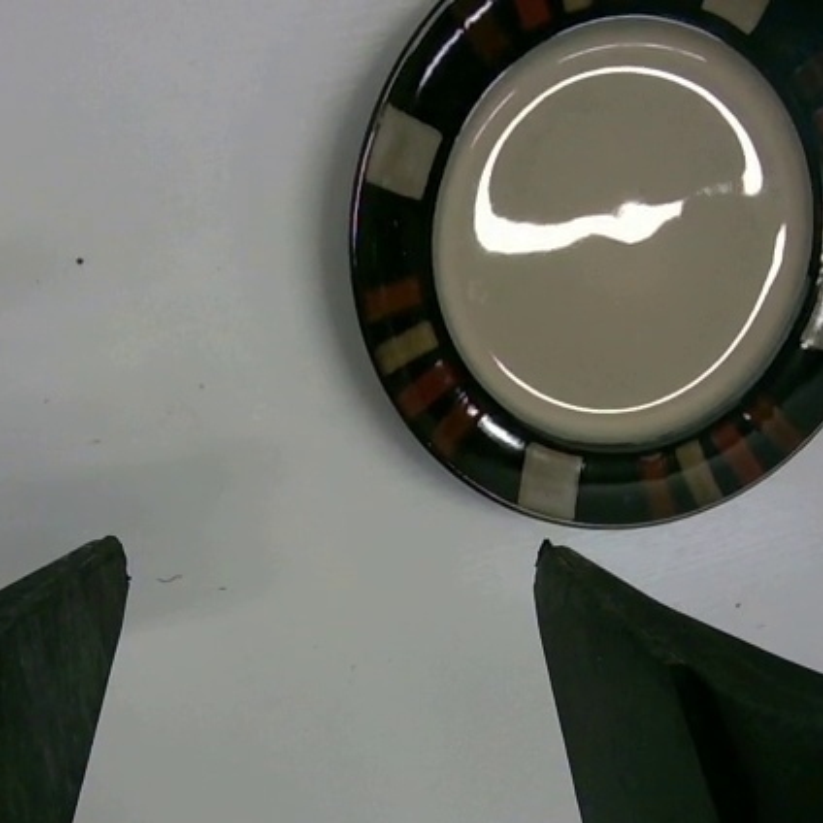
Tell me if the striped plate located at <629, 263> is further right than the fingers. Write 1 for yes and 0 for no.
1
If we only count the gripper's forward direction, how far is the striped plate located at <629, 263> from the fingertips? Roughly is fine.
Around 18 cm to go.
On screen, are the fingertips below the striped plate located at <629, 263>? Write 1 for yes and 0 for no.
1.
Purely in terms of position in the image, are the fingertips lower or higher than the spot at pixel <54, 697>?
In the image, the fingertips appear higher than the spot at pixel <54, 697>.
